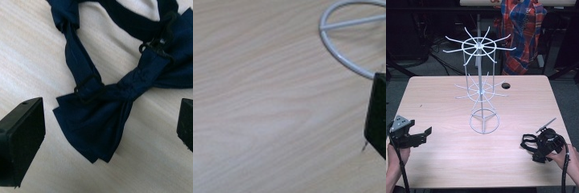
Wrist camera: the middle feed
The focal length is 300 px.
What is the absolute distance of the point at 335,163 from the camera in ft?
0.795

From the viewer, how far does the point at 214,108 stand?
0.250 m

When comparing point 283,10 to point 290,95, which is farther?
point 283,10

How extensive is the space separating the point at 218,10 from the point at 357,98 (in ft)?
0.588

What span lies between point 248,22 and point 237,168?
0.567 feet

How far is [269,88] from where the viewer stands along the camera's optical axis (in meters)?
0.275

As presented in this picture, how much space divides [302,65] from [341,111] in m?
0.060

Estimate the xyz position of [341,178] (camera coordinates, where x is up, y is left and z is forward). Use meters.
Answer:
(-0.061, -0.037, 0.236)

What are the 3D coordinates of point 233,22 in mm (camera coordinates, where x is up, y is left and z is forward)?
(81, 62, 324)

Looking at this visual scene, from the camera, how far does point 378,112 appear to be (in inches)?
4.20

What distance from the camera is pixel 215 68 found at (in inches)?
10.95

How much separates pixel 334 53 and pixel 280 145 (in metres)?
0.123

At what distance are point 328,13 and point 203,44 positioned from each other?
15.1cm

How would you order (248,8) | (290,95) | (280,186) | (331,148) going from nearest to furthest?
1. (280,186)
2. (331,148)
3. (290,95)
4. (248,8)

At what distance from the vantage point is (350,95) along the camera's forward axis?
28.9 cm

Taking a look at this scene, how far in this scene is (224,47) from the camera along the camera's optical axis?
29.8 centimetres

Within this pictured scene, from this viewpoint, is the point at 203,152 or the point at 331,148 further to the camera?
the point at 331,148

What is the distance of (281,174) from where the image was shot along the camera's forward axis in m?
0.227

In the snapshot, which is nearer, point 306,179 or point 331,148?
point 306,179

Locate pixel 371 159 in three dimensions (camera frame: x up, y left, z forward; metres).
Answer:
(-0.049, -0.063, 0.251)

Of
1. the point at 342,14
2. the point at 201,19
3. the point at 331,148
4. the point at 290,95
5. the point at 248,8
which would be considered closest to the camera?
the point at 331,148

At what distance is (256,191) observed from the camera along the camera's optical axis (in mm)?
215

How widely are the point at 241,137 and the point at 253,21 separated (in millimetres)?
149
